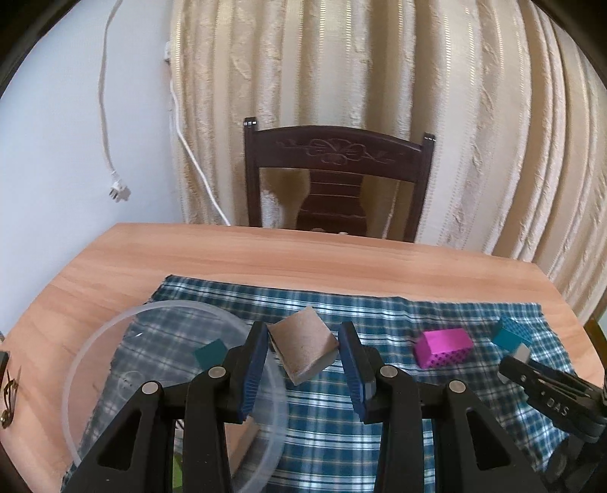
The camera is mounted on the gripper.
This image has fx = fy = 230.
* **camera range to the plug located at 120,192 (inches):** 18.4
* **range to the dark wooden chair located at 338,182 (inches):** 17.8
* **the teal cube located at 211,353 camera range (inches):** 7.1
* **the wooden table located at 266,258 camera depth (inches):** 14.1
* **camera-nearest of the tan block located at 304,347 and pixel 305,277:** tan block located at 304,347
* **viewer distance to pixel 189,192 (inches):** 25.5
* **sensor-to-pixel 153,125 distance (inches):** 20.6
